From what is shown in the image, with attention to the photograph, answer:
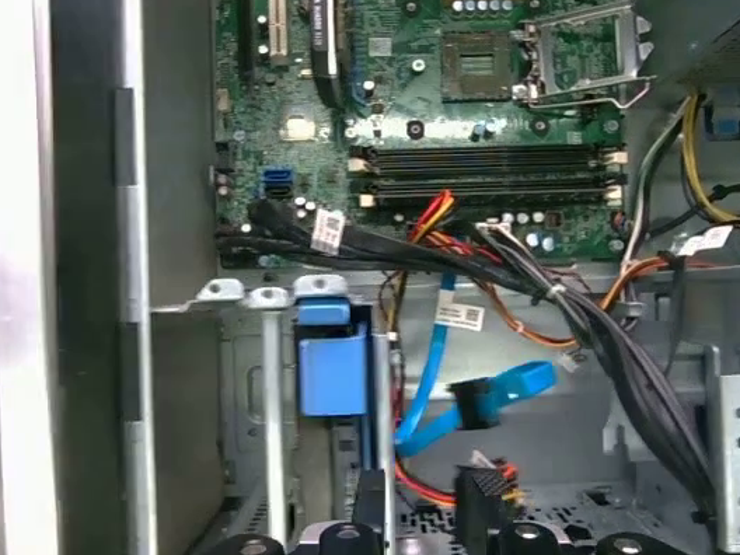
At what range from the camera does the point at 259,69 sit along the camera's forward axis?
33.6cm

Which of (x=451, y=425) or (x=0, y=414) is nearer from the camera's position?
(x=451, y=425)

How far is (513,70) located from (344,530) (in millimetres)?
295

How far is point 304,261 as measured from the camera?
27.5 cm

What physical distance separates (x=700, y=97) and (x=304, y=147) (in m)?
0.234

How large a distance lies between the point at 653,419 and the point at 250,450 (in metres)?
0.231

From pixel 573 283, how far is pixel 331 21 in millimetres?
198

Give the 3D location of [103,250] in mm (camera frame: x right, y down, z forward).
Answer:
(-83, -9, 177)

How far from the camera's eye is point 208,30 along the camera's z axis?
13.06 inches

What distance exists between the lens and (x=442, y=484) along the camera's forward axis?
1.126ft

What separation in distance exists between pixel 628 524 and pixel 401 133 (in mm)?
258

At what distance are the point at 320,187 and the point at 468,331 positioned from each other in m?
0.127

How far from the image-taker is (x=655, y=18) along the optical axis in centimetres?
29.8

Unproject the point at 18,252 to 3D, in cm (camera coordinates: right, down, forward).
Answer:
(-22.2, -1.5, 35.8)

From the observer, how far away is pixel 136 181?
0.183 meters

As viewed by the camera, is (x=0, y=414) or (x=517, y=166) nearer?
(x=517, y=166)

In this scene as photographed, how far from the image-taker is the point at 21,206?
0.358 metres

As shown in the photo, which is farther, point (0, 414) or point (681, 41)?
point (0, 414)

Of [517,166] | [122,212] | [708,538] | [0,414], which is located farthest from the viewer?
[0,414]

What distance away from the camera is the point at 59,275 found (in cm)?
17.7

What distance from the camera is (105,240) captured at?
0.177m

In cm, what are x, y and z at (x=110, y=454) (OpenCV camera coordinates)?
(-8.1, 5.5, 17.5)

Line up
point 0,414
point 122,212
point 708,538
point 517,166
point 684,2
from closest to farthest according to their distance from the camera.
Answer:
point 122,212, point 708,538, point 684,2, point 517,166, point 0,414
